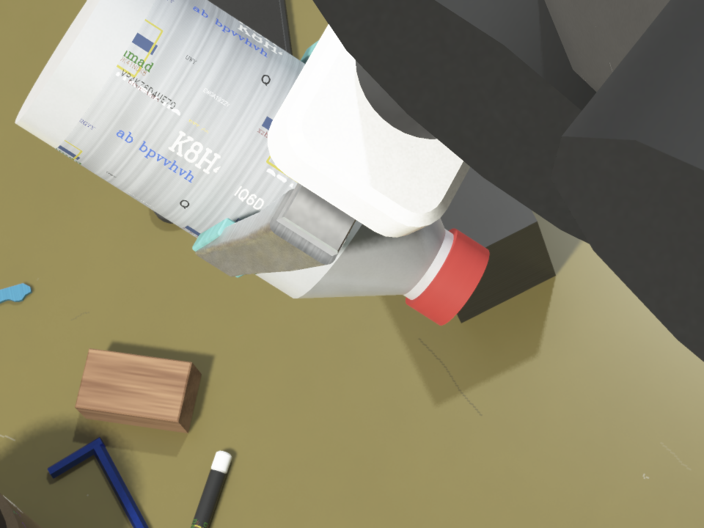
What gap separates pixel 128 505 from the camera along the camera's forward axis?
1.124 m

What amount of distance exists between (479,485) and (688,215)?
30.42 inches

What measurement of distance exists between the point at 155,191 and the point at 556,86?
1.069 ft

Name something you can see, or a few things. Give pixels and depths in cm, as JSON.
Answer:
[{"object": "bottle", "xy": [204, 141], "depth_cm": 79.0}]

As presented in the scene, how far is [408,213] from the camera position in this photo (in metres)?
0.680

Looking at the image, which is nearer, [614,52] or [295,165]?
[614,52]

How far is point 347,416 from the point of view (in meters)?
1.125

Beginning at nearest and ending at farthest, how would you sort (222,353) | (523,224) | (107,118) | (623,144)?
(623,144)
(107,118)
(523,224)
(222,353)

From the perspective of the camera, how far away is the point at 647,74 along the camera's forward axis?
0.336 metres

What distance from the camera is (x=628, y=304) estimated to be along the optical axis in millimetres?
1117

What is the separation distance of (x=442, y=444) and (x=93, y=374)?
6.31 inches

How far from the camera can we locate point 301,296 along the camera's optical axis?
0.822 meters

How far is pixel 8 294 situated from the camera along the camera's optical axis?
1175mm

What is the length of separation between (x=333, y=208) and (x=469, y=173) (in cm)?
38.7

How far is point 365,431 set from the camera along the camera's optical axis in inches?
44.11

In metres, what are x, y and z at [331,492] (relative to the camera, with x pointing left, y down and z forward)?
(0.009, 0.101, 1.114)

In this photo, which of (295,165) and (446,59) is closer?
(446,59)

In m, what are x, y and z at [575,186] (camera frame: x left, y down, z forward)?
(-0.032, -0.011, 0.363)
